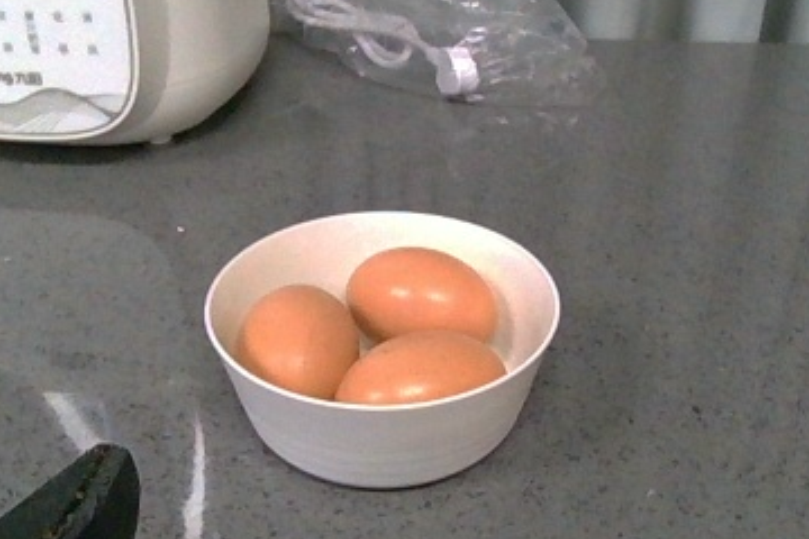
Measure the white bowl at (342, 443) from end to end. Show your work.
True span ≈ 10.9 cm
Endpoints: (216, 349), (544, 349)
Apparent span = 544 − 216 = 328 px
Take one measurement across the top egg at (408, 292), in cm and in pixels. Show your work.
True span ≈ 5.4 cm
Endpoints: (347, 291), (493, 295)
Apparent span = √((493 − 347)² + (295 − 291)²) = 146 px
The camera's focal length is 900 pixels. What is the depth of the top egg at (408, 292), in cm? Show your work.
Depth = focal length × true span / apparent span = 900 × 5.4 / 146 = 33.3 cm
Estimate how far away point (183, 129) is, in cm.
52.1
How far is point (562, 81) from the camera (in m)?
0.594
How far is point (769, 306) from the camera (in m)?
0.383
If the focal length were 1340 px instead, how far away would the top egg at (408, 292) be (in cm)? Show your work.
Depth = focal length × true span / apparent span = 1340 × 5.4 / 146 = 49.6 cm
